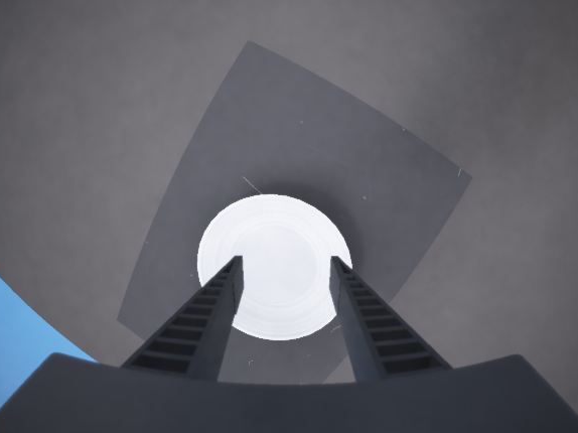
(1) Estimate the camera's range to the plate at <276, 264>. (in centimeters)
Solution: around 29.0 centimeters
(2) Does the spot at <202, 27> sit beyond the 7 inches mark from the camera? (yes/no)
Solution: yes
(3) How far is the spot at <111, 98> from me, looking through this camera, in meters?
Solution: around 0.283 meters
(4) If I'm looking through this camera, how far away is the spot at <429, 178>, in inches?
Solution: around 10.3 inches
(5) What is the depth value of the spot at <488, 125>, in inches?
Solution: around 9.6 inches
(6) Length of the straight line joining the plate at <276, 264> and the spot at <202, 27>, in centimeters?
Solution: around 24.7 centimeters
